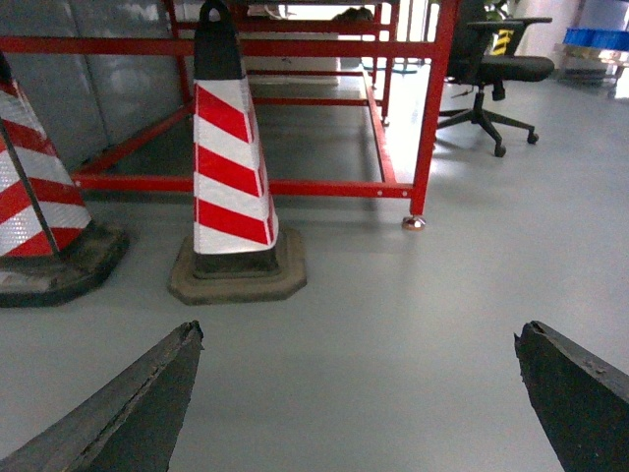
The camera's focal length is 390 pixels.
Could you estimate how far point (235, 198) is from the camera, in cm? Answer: 96.0
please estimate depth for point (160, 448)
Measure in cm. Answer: 8.0
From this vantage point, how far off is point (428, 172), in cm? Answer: 124.7
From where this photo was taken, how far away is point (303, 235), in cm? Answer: 130.0
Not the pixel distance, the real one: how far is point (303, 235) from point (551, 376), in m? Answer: 1.220
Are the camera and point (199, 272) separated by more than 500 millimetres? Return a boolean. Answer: true
